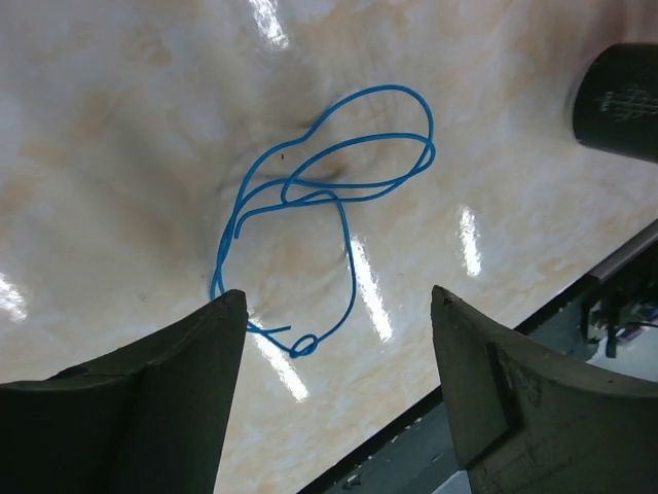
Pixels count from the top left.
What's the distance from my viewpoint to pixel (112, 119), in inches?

Roughly 5.0 in from the viewpoint.

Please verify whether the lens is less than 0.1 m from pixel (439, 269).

no

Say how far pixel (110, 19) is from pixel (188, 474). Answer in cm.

The distance is about 12.5 cm.

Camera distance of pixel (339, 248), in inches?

Close to 7.7 in.

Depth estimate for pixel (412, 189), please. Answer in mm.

Its depth is about 202 mm.

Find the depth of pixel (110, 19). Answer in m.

It's roughly 0.116 m from the lens.

